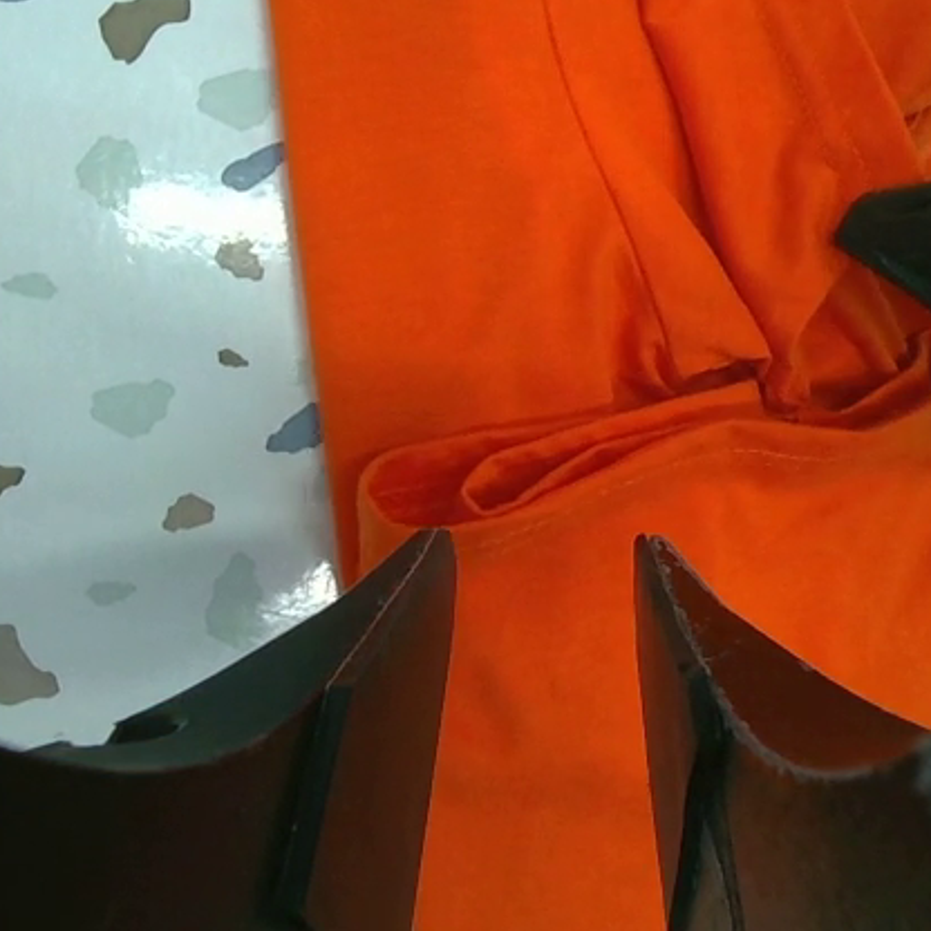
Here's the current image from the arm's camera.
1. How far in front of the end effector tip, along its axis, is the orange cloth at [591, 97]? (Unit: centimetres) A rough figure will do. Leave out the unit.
12
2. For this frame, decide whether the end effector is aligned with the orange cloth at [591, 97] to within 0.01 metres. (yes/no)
no
